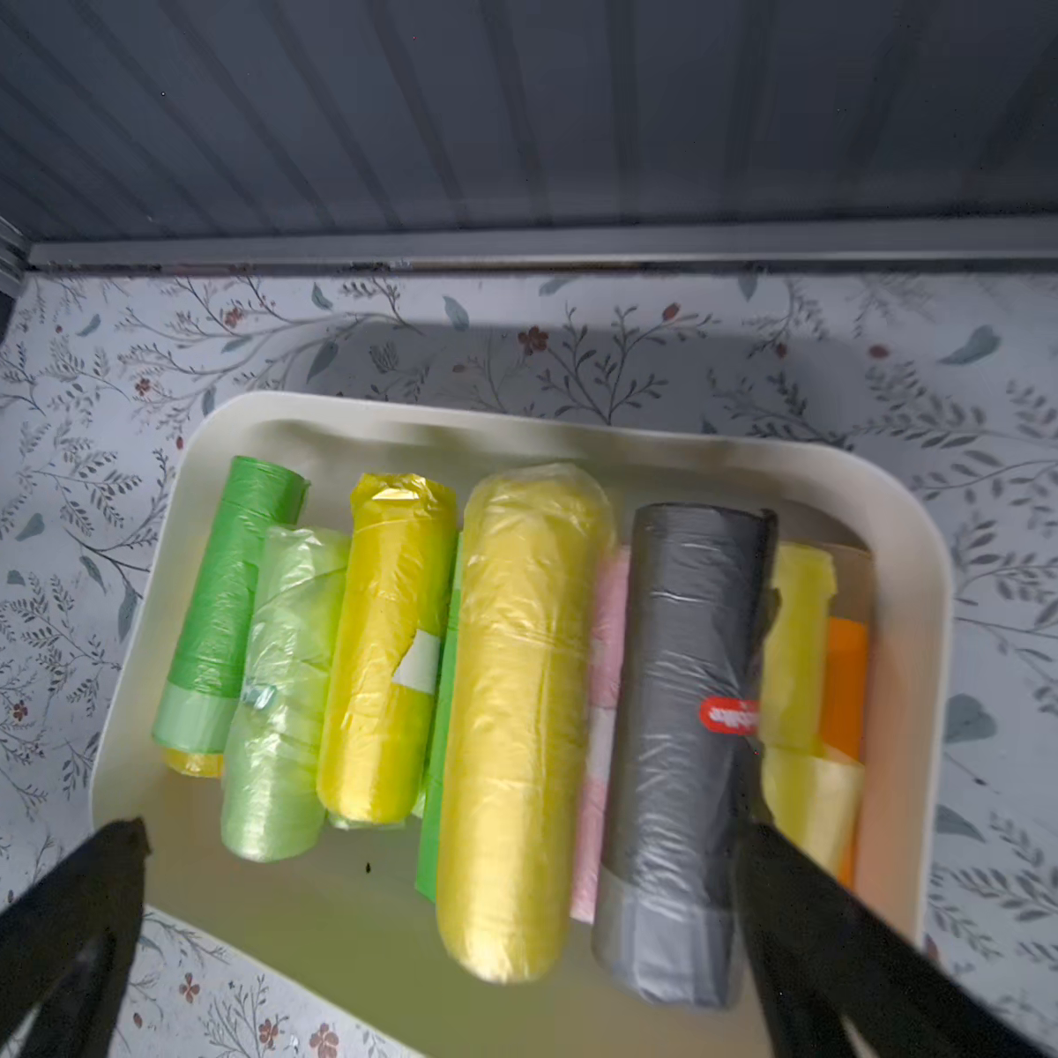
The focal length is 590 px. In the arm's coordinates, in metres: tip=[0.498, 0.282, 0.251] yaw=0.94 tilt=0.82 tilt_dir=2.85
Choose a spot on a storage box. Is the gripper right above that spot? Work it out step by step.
Storage box: at (447, 416)
Spot straight below the gripper: (562, 781)
Gap right in the image ≈ -0.055 m
Gap up in the image ≈ 0.154 m
Image right, in the arm's axes = (cos(yaw), sin(yaw)) = (cos(0.94), sin(0.94)) = (0.590, 0.808)
Image up, in the arm's axes = (-sin(yaw), cos(yaw)) = (-0.808, 0.590)
Move = gap right × image right + gap up × image up = -0.055 × (0.590, 0.808) + 0.154 × (-0.808, 0.590) = (-0.157, 0.046) m
New position = tip + move = (0.498, 0.282) + (-0.157, 0.046) = (0.341, 0.328) m
Length of the move = √((-0.157)² + 0.046²) = 0.164 m
Lined up (within 0.02 m)? 0.164 ≥ 0.02, so no
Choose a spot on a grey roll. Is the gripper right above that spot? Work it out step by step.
Grey roll: at (677, 733)
Spot straight below the gripper: (562, 781)
Gap right in the image ≈ 0.038 m
Gap up in the image ≈ 0.016 m
Image right, in the arm's axes = (cos(yaw), sin(yaw)) = (cos(0.94), sin(0.94)) = (0.590, 0.808)
Image up, in the arm's axes = (-sin(yaw), cos(yaw)) = (-0.808, 0.590)
Move = gap right × image right + gap up × image up = 0.038 × (0.590, 0.808) + 0.016 × (-0.808, 0.590) = (0.009, 0.040) m
New position = tip + move = (0.498, 0.282) + (0.009, 0.040) = (0.507, 0.322) m
Length of the move = √(0.009² + 0.040²) = 0.041 m
Lined up (within 0.02 m)? 0.041 ≥ 0.02, so no
